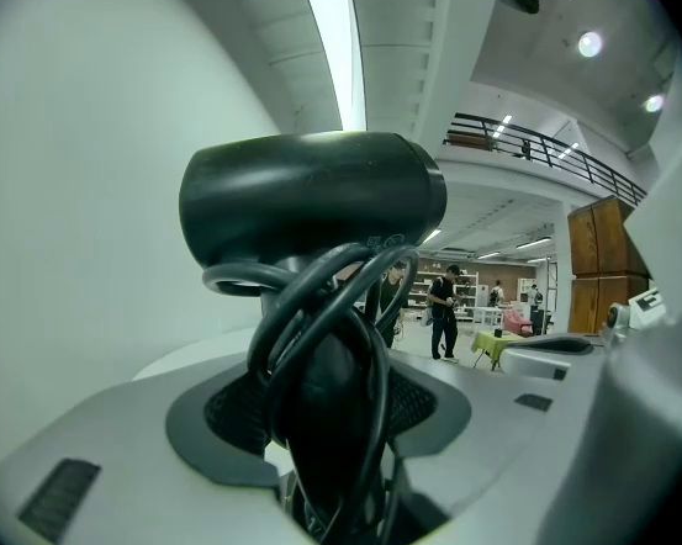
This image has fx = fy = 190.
Taking depth into account, pixel (331, 89) and pixel (408, 131) are 83.1 cm apart.
Taking depth into account, pixel (292, 91) and pixel (199, 131) are 110.3 cm apart.
Taking depth into account, pixel (477, 327) and pixel (368, 329) are 644.2 cm apart.
